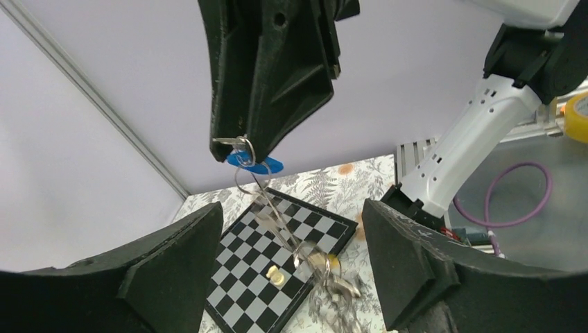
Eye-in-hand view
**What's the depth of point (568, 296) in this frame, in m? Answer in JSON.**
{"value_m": 0.039}

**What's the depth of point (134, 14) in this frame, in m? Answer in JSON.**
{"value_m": 0.667}

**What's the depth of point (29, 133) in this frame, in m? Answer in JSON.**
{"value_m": 0.694}

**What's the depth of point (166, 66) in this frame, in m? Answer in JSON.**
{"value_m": 0.740}

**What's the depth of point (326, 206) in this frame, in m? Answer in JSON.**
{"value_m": 0.708}

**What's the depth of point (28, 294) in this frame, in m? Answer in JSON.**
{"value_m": 0.044}

